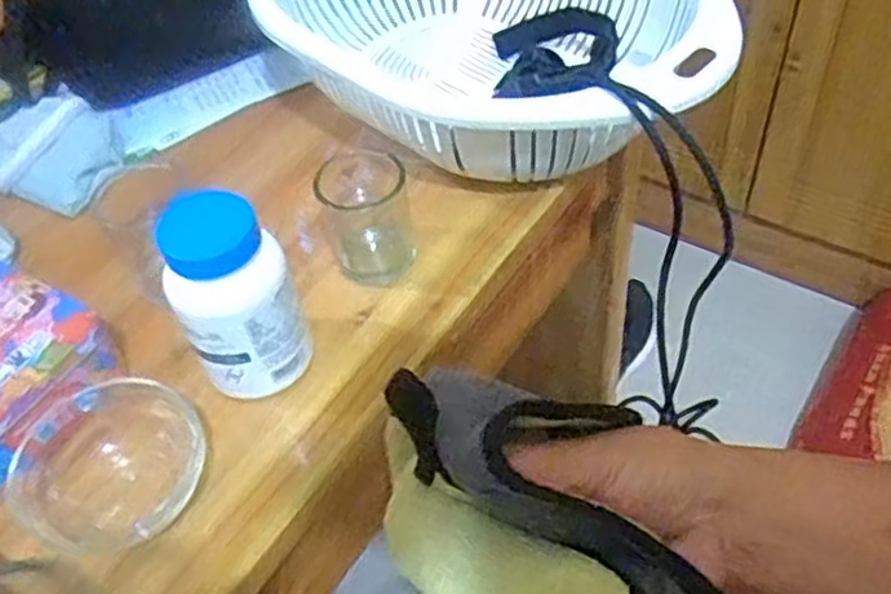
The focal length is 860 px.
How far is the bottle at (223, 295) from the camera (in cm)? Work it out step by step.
Edge pixels: (178, 195), (286, 389)
Physical size ≈ 11.4 cm
Apparent size = √((286 - 178)² + (389 - 195)²) = 222 px
Depth = focal length · physical size / apparent size = 860 · 11.4 / 222 = 44.2 cm
